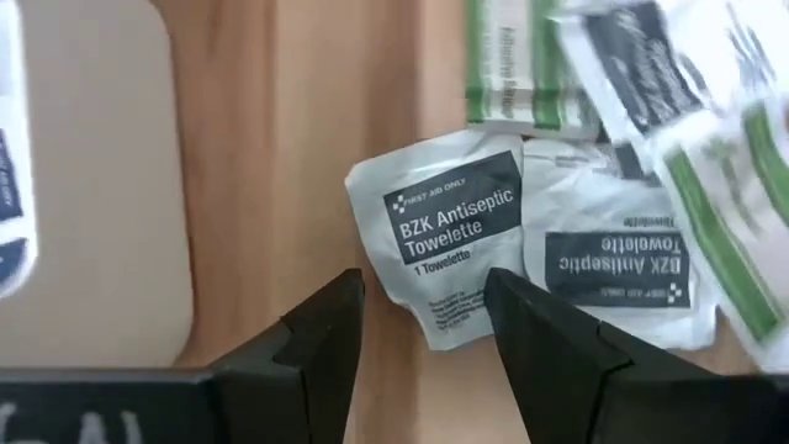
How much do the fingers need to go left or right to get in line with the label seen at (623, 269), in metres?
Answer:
About 0.047 metres to the right.
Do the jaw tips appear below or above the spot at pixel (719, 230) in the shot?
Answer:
The jaw tips appear below the spot at pixel (719, 230) in the shot.
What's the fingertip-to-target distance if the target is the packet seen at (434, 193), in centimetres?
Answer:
My estimate: 2.8 centimetres.
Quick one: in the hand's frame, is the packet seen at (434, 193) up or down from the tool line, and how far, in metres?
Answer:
Go 0.027 metres up.
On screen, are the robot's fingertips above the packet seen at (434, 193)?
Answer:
No.
